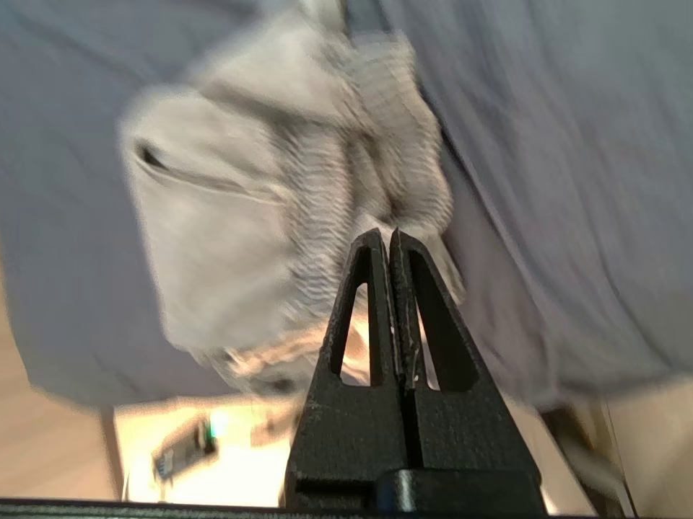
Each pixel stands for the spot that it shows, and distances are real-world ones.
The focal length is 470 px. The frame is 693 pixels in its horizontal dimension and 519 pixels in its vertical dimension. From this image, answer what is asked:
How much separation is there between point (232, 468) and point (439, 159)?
1161 millimetres

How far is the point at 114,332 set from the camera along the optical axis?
20.70 inches

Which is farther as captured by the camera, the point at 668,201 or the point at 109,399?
the point at 109,399

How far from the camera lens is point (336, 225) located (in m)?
0.320

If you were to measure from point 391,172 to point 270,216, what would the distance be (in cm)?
9.5

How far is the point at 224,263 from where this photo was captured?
1.222 ft

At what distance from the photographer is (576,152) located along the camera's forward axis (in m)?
0.290

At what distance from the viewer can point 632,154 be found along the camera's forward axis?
278mm

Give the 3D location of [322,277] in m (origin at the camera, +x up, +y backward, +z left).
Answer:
(-0.012, -0.326, 0.017)

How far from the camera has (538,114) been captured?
301mm

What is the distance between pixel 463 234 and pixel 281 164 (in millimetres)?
141

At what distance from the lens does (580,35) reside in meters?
0.290

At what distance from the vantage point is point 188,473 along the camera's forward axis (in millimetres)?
1270

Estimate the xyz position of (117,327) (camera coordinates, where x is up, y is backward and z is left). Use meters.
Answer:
(-0.077, -0.522, 0.260)

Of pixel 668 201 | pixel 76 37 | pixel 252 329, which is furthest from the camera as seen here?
pixel 76 37

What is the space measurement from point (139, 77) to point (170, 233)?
0.199m

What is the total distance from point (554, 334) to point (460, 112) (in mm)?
167

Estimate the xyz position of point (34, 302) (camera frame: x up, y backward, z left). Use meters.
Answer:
(-0.056, -0.601, 0.410)

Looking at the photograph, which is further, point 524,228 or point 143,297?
point 143,297

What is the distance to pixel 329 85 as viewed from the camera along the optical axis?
0.308 m

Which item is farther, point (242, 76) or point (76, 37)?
point (76, 37)

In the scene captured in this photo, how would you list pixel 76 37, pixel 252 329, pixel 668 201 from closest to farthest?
pixel 668 201 < pixel 252 329 < pixel 76 37

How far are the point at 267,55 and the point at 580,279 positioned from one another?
0.268m
